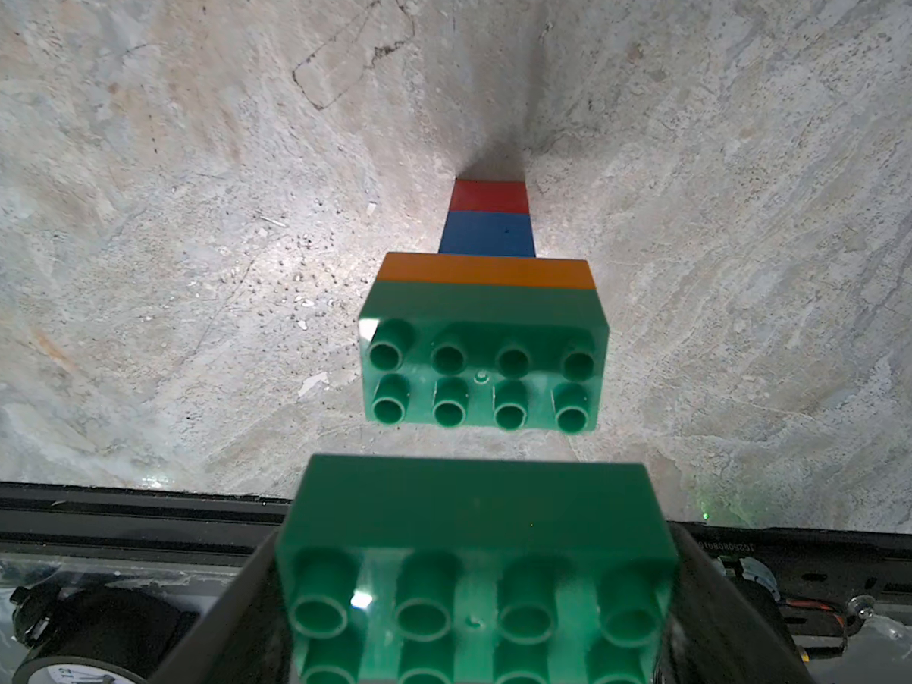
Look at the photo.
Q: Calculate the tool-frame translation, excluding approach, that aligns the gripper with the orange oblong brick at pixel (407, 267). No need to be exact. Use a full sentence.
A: The in-plane displacement from the gripper axis to the orange oblong brick at pixel (407, 267) amounts to 2 cm to the left and 2 cm up.
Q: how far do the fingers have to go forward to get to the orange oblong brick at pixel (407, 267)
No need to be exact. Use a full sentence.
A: The remaining forward travel before the fingers are even with the orange oblong brick at pixel (407, 267) is 7 cm.
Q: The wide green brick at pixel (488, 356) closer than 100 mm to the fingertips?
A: Yes
